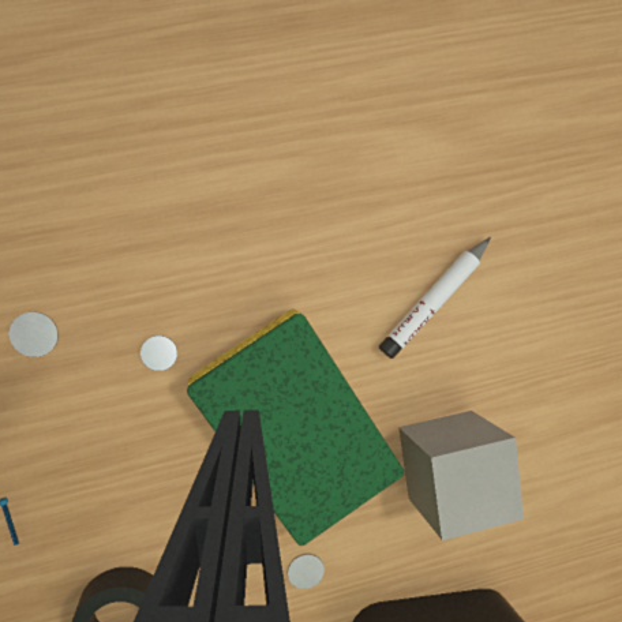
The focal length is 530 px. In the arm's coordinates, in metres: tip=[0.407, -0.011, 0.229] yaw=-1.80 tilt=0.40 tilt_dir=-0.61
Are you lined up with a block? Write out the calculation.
Block: pixel (461, 474)
Going straight down, the gripper lands at: (219, 313)
Error right in the picture ≈ 0.123 m
Error up in the picture ≈ -0.081 m
Picture right, in the arm's axes = (cos(yaw), sin(yaw)) = (cos(-1.80), sin(-1.80)) = (-0.227, -0.974)
Picture up, in the arm's axes = (-sin(yaw), cos(yaw)) = (0.974, -0.227)
Move = error right × picture right + error up × picture up = 0.123 × (-0.227, -0.974) + (-0.081) × (0.974, -0.227) = (-0.107, -0.101) m
New position = tip + move = (0.407, -0.011) + (-0.107, -0.101) = (0.300, -0.112) m
Distance to move = √((-0.107)² + (-0.101)²) = 0.147 m
Lined up (within 0.02 m)? 0.147 ≥ 0.02, so no
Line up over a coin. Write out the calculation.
Coin: pixel (158, 352)
Going straight down, the gripper lands at: (219, 313)
Error right in the picture ≈ -0.032 m
Error up in the picture ≈ -0.021 m
Picture right, in the arm's axes = (cos(yaw), sin(yaw)) = (cos(-1.80), sin(-1.80)) = (-0.227, -0.974)
Picture up, in the arm's axes = (-sin(yaw), cos(yaw)) = (0.974, -0.227)
Move = error right × picture right + error up × picture up = -0.032 × (-0.227, -0.974) + (-0.021) × (0.974, -0.227) = (-0.013, 0.036) m
New position = tip + move = (0.407, -0.011) + (-0.013, 0.036) = (0.394, 0.025) m
Distance to move = √((-0.013)² + 0.036²) = 0.038 m
Lined up already (within 0.02 m)? 0.038 ≥ 0.02, so no
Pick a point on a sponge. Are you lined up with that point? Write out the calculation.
Sponge: pixel (300, 424)
Going straight down, the gripper lands at: (219, 313)
Error right in the picture ≈ 0.041 m
Error up in the picture ≈ -0.057 m
Picture right, in the arm's axes = (cos(yaw), sin(yaw)) = (cos(-1.80), sin(-1.80)) = (-0.227, -0.974)
Picture up, in the arm's axes = (-sin(yaw), cos(yaw)) = (0.974, -0.227)
Move = error right × picture right + error up × picture up = 0.041 × (-0.227, -0.974) + (-0.057) × (0.974, -0.227) = (-0.065, -0.027) m
New position = tip + move = (0.407, -0.011) + (-0.065, -0.027) = (0.342, -0.038) m
Distance to move = √((-0.065)² + (-0.027)²) = 0.070 m
Lined up (within 0.02 m)? 0.070 ≥ 0.02, so no
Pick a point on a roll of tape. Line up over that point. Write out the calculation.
Roll of tape: pixel (102, 594)
Going straight down, the gripper lands at: (219, 313)
Error right in the picture ≈ -0.064 m
Error up in the picture ≈ -0.146 m
Picture right, in the arm's axes = (cos(yaw), sin(yaw)) = (cos(-1.80), sin(-1.80)) = (-0.227, -0.974)
Picture up, in the arm's axes = (-sin(yaw), cos(yaw)) = (0.974, -0.227)
Move = error right × picture right + error up × picture up = -0.064 × (-0.227, -0.974) + (-0.146) × (0.974, -0.227) = (-0.128, 0.095) m
New position = tip + move = (0.407, -0.011) + (-0.128, 0.095) = (0.279, 0.084) m
Distance to move = √((-0.128)² + 0.095²) = 0.159 m
Lined up already (within 0.02 m)? 0.159 ≥ 0.02, so no
